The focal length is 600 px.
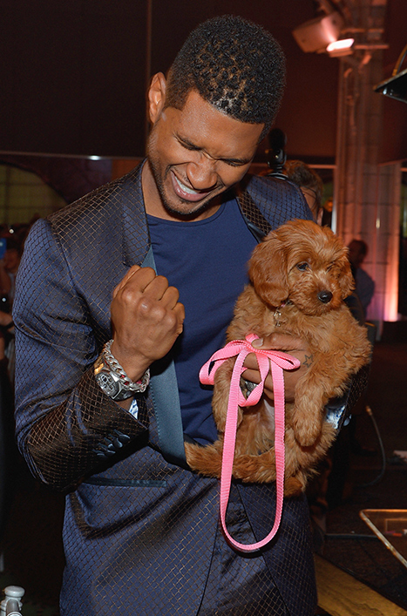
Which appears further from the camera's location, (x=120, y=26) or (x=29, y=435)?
(x=120, y=26)

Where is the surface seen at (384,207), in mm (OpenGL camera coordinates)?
(4768, 2636, -15711)

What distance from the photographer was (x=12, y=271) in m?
8.08

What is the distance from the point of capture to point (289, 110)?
1368cm

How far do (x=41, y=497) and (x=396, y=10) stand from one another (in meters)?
13.6

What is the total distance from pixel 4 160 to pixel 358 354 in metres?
11.3

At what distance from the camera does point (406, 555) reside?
3.35 meters

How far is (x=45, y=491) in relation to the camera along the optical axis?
5.91m

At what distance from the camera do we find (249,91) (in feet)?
4.97

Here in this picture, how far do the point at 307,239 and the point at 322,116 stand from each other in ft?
42.5

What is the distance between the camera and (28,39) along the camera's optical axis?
11.0 meters

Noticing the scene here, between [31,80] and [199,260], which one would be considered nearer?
[199,260]

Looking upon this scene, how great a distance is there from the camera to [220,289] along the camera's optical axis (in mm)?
1874

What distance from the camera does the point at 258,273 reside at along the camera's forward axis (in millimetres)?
2072

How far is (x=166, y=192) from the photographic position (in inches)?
65.8

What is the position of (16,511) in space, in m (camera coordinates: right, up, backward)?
(-1.74, -1.90, -5.57)

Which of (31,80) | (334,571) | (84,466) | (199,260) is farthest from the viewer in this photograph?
(31,80)

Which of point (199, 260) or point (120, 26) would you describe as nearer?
point (199, 260)

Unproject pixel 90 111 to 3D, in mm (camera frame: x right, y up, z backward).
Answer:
(-2218, 3840, -11695)

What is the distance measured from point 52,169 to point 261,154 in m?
4.56

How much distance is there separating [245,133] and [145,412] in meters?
0.78

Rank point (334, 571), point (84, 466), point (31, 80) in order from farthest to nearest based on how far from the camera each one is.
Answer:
1. point (31, 80)
2. point (334, 571)
3. point (84, 466)

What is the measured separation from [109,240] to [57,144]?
1107cm
